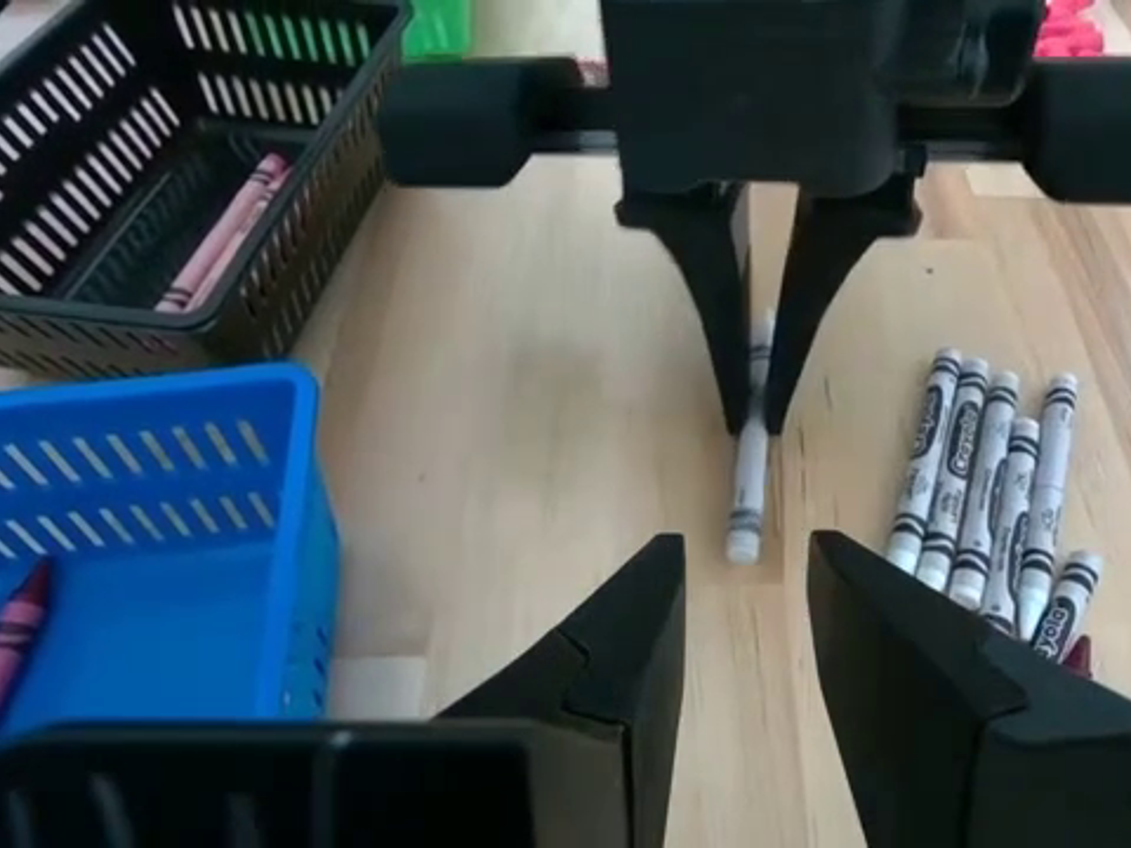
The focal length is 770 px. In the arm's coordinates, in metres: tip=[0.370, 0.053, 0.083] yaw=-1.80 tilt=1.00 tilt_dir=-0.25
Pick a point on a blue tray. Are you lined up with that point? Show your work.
Blue tray: pixel (147, 479)
Where the gripper would land if lowered vertically: (711, 735)
Offset right in the picture ~ -0.137 m
Offset up in the picture ~ 0.048 m
Picture right, in the arm's axes = (cos(yaw), sin(yaw)) = (cos(-1.80), sin(-1.80)) = (-0.227, -0.974)
Picture up, in the arm's axes = (-sin(yaw), cos(yaw)) = (0.974, -0.227)
Move = offset right * picture right + offset up * picture up = -0.137 * (-0.227, -0.974) + 0.048 * (0.974, -0.227) = (0.078, 0.123) m
Target = tip + move = (0.370, 0.053) + (0.078, 0.123) = (0.448, 0.176) m
Distance to move = sqrt(0.078**2 + 0.123**2) = 0.146 m
Lined up (within 0.02 m)? 0.146 >= 0.02, so no
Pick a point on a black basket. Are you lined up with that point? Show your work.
Black basket: pixel (104, 144)
Where the gripper would land if lowered vertically: (711, 735)
Offset right in the picture ~ -0.210 m
Offset up in the picture ~ 0.186 m
Picture right, in the arm's axes = (cos(yaw), sin(yaw)) = (cos(-1.80), sin(-1.80)) = (-0.227, -0.974)
Picture up, in the arm's axes = (-sin(yaw), cos(yaw)) = (0.974, -0.227)
Move = offset right * picture right + offset up * picture up = -0.210 * (-0.227, -0.974) + 0.186 * (0.974, -0.227) = (0.229, 0.162) m
Target = tip + move = (0.370, 0.053) + (0.229, 0.162) = (0.599, 0.215) m
Distance to move = sqrt(0.229**2 + 0.162**2) = 0.281 m
Lined up (within 0.02 m)? 0.281 >= 0.02, so no
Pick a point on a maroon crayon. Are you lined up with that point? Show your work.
Maroon crayon: pixel (20, 620)
Where the gripper would land if lowered vertically: (711, 735)
Offset right in the picture ~ -0.167 m
Offset up in the picture ~ 0.022 m
Picture right, in the arm's axes = (cos(yaw), sin(yaw)) = (cos(-1.80), sin(-1.80)) = (-0.227, -0.974)
Picture up, in the arm's axes = (-sin(yaw), cos(yaw)) = (0.974, -0.227)
Move = offset right * picture right + offset up * picture up = -0.167 * (-0.227, -0.974) + 0.022 * (0.974, -0.227) = (0.059, 0.158) m
Target = tip + move = (0.370, 0.053) + (0.059, 0.158) = (0.429, 0.211) m
Distance to move = sqrt(0.059**2 + 0.158**2) = 0.169 m
Lined up (within 0.02 m)? 0.169 >= 0.02, so no
